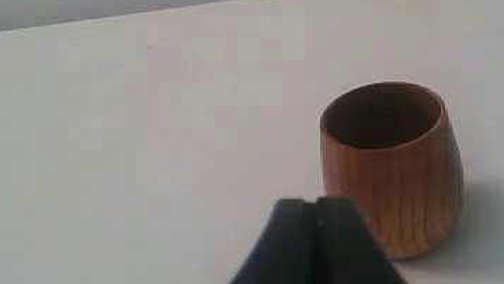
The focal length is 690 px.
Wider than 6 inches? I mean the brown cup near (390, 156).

no

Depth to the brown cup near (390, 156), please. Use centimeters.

32.0

